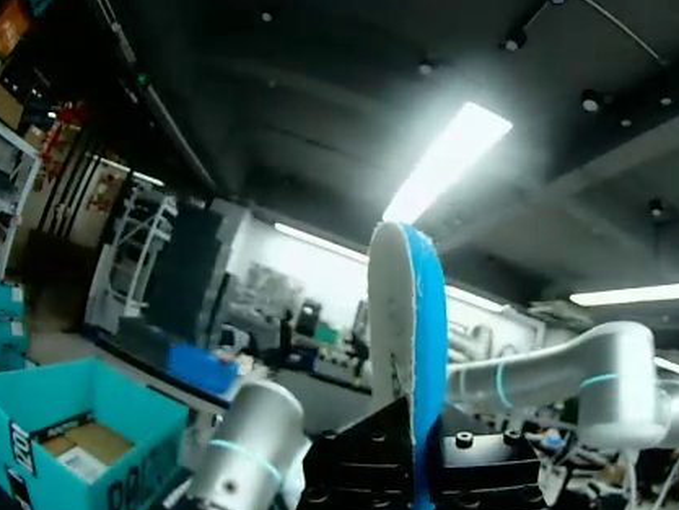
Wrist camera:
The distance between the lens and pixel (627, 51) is 1.16 m.
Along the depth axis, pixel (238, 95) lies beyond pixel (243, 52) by 0.61 m.
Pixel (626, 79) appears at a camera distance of 1.33 m.
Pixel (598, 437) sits 0.31 m from the camera.
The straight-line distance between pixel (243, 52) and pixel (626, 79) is 2.99 m.
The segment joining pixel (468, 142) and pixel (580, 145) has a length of 1.00 m.
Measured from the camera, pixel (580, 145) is 1.98 m away.
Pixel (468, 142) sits 1.85 m from the camera.
